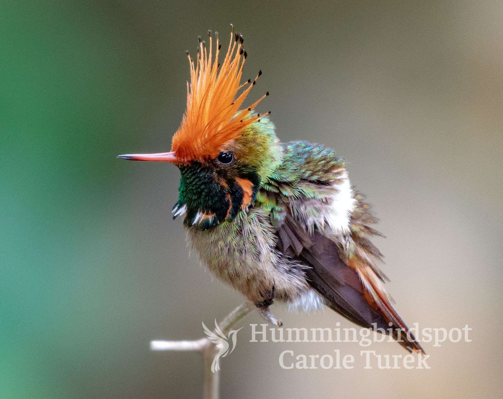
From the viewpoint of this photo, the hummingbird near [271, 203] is 5.7 inches away.
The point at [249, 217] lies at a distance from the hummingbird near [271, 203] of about 0.2 inches.
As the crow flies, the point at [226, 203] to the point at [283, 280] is 0.8 inches.
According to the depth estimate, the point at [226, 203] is 5.7 inches from the camera.
